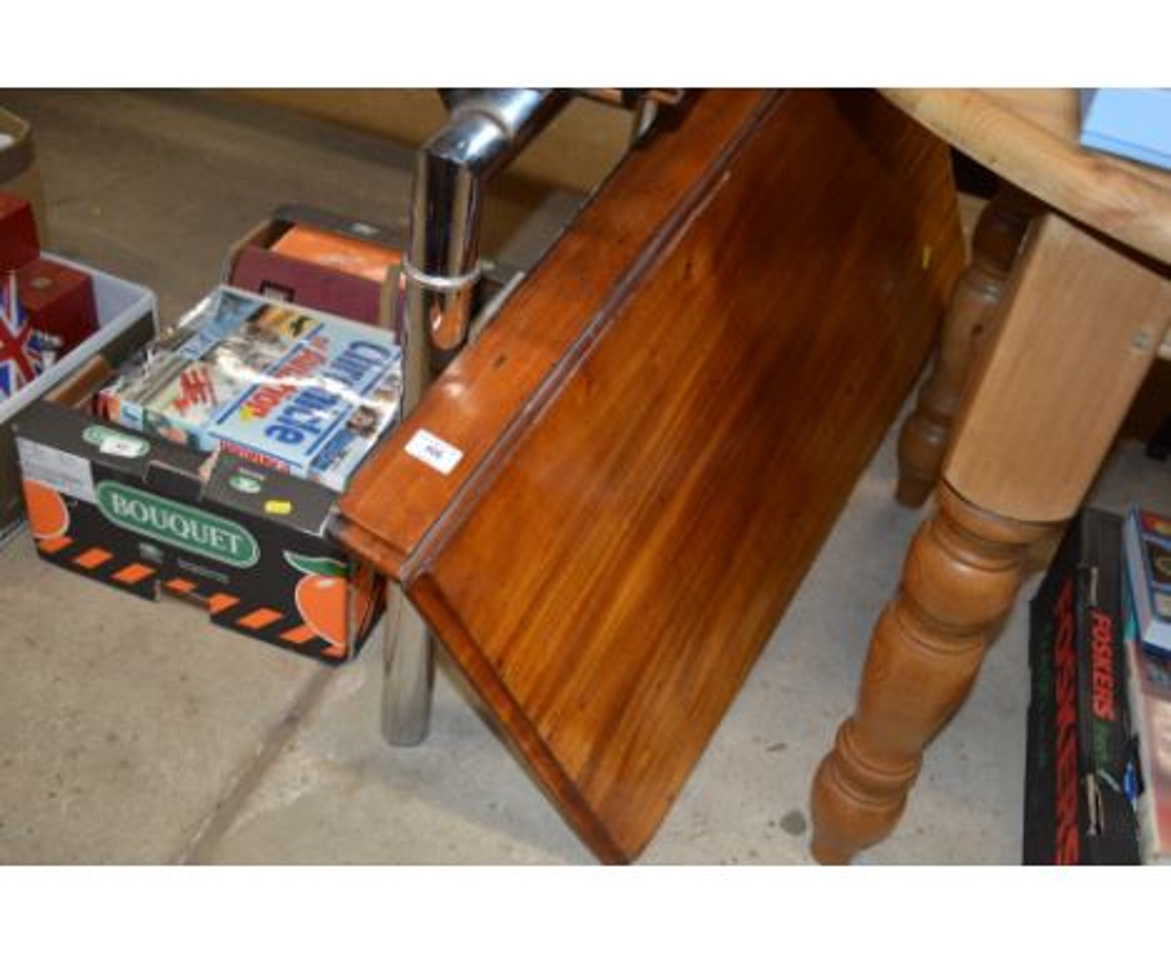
Query: What's the distance to the red box seen at (58,301) from the camera position? Use a full sentence.
Result: The distance from the camera to the red box seen at (58,301) is 2.30 m.
Query: How far does the red box seen at (58,301) sit from the cardboard box seen at (218,494)? Use a full sentence.
Result: The distance from the cardboard box seen at (218,494) to the red box seen at (58,301) is 0.41 m.
Query: need distance the point at (1044,354) to the board game box seen at (263,386)
Use a full sentence.
Result: A string stretched from the point at (1044,354) to the board game box seen at (263,386) would measure 0.96 m.
Query: What's the distance between the point at (213,696) and the point at (156,729)? Use a full sentence.
Result: The estimated distance from the point at (156,729) to the point at (213,696) is 0.07 m.
Query: From this vantage point, how far off is the board game box seen at (263,386)? Use a full sentence.
Result: The depth of the board game box seen at (263,386) is 2.18 m.
Query: Could you check which is nearer to the camera, the point at (1044,354) or the cardboard box seen at (218,494)? Use a full sentence.
Result: Out of the point at (1044,354) and the cardboard box seen at (218,494), closest to the camera is the point at (1044,354).
